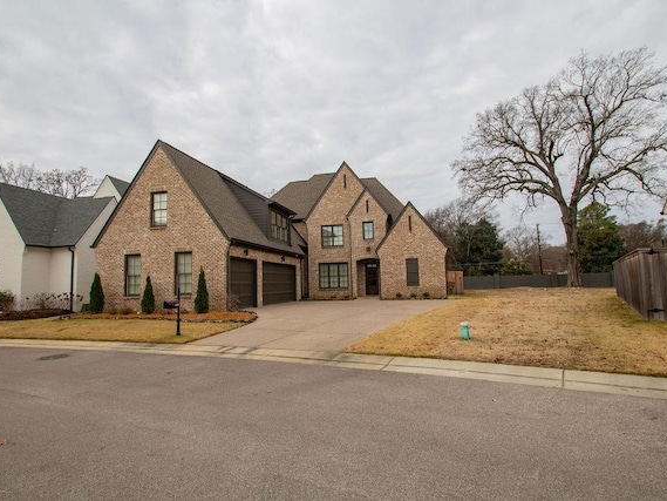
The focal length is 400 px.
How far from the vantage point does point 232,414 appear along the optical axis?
5.09 metres

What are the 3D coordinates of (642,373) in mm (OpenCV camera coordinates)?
(4818, 1917, 6147)

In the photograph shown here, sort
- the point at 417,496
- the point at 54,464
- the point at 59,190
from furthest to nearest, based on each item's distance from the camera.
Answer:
the point at 59,190, the point at 54,464, the point at 417,496

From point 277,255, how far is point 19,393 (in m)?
17.1

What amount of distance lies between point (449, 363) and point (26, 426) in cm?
634

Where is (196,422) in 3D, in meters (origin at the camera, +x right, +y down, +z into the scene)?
(-1.63, 2.05, 4.82)

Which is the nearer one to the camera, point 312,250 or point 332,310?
point 332,310

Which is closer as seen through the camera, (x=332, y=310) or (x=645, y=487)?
(x=645, y=487)

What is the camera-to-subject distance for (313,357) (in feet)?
27.6

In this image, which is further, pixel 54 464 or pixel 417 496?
pixel 54 464

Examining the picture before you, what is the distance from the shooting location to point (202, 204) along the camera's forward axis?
18.1m

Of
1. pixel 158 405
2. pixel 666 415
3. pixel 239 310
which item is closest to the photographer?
pixel 666 415

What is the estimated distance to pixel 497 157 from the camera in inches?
1247

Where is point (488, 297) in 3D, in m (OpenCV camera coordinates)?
(8.87, 2.69, 22.82)

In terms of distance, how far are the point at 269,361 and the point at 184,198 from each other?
1256cm

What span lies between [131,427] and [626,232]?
59.8m

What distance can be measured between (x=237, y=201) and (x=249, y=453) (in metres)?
19.9

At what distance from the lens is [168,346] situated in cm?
1046

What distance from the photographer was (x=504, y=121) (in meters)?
31.1

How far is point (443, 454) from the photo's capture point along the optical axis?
148 inches

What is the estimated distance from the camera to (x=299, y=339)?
10451 mm

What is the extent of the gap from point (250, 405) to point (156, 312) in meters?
13.9

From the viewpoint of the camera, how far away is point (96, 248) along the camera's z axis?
64.2 feet
